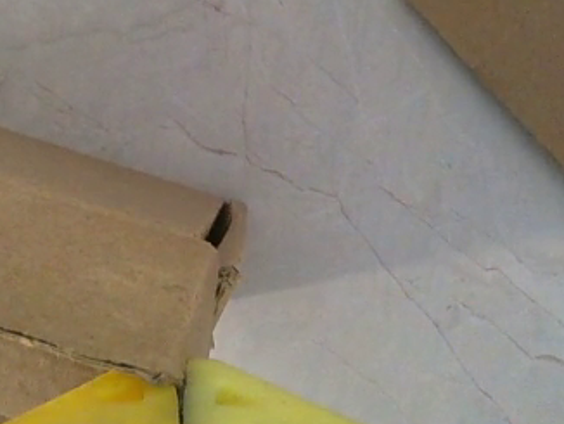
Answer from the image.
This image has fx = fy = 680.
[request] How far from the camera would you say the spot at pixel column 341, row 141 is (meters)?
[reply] 0.256 m
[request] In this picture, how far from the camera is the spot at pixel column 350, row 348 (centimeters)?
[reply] 26.2 cm
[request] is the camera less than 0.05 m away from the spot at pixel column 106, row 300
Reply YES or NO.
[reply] NO
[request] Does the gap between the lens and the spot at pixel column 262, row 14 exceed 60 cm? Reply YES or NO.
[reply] NO
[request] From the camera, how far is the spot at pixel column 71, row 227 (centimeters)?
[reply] 10.4 cm
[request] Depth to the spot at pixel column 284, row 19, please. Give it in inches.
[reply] 9.9 in
